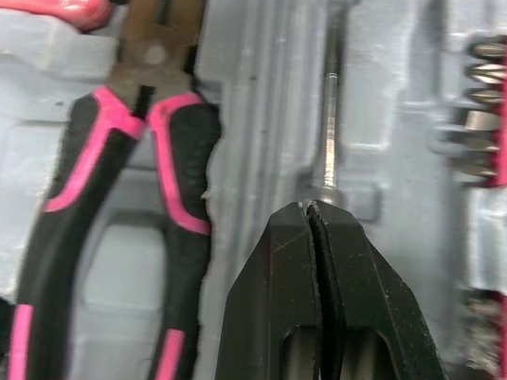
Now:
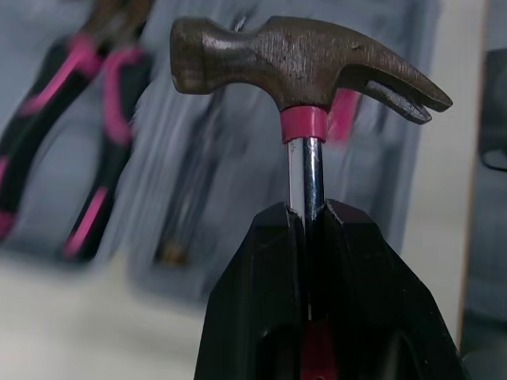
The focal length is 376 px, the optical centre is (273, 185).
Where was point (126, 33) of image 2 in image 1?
[172, 68]
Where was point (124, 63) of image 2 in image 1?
[176, 113]
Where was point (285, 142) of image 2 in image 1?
moved
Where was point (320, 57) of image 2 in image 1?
out of view
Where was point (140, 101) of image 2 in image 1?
[210, 169]
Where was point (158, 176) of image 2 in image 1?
hidden
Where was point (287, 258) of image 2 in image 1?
on the gripper
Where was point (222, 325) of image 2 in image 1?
on the gripper
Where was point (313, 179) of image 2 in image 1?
moved
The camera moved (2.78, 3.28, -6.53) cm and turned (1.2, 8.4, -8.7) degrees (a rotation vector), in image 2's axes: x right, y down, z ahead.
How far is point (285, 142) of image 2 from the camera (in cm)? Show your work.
In image 1: it moved, so can't triangulate
Depth by eye ≈ 9.8 cm
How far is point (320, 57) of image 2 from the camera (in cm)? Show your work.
In image 1: out of view, so can't triangulate
Depth by eye ≈ 9.7 cm
